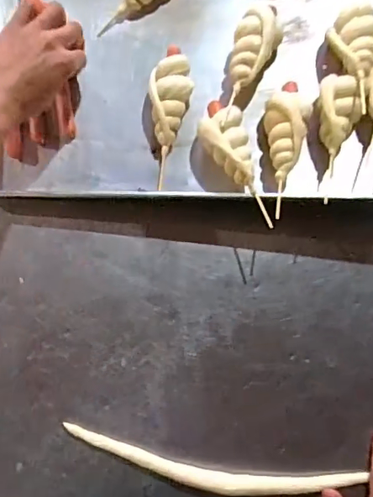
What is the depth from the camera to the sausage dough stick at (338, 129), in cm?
47.5
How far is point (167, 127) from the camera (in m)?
0.489
